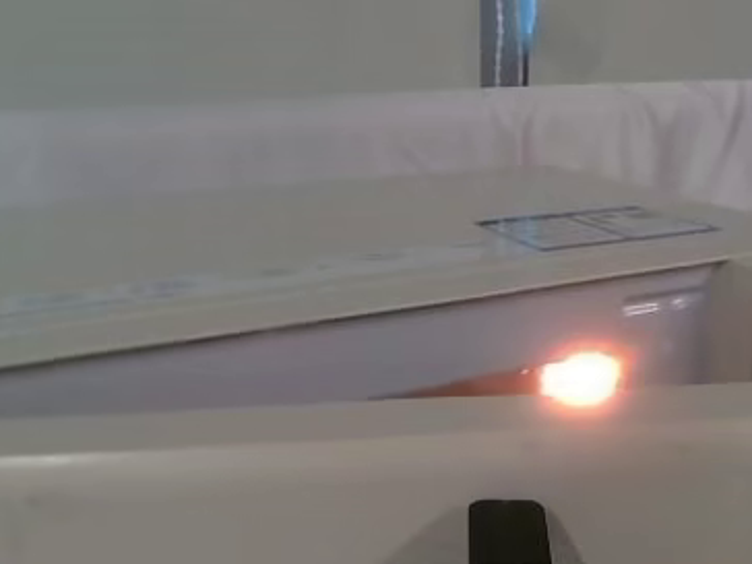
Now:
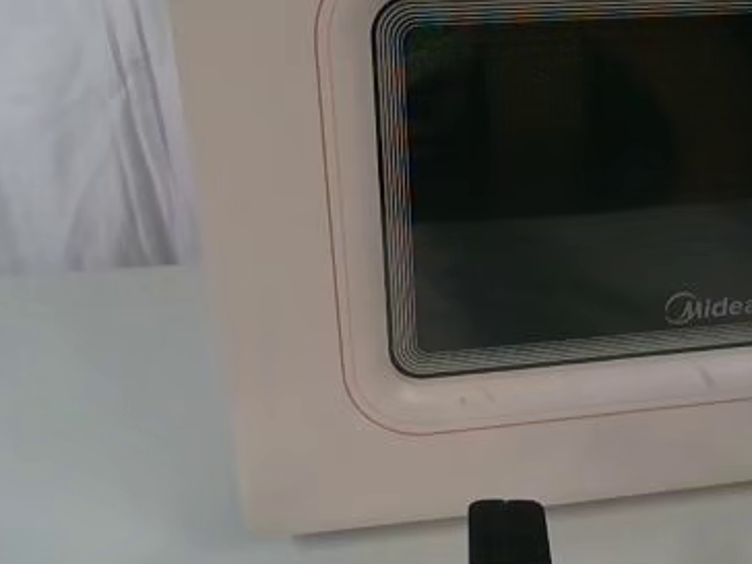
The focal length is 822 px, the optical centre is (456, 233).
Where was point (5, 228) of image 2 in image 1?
out of view
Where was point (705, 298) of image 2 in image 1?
out of view
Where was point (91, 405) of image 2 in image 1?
out of view
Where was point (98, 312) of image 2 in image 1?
out of view
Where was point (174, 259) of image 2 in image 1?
out of view
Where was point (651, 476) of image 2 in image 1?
out of view
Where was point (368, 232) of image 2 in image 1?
out of view
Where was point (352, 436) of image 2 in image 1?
out of view
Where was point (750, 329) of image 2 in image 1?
out of view
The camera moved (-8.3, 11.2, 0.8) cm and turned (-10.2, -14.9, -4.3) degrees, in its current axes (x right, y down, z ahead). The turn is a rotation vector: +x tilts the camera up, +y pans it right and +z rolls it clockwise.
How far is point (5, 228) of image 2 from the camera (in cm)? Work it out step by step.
Match in image 1: out of view, so can't triangulate
Depth ≈ 59.9 cm
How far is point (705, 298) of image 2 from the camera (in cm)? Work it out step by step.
Match in image 1: out of view, so can't triangulate
Depth ≈ 28.4 cm
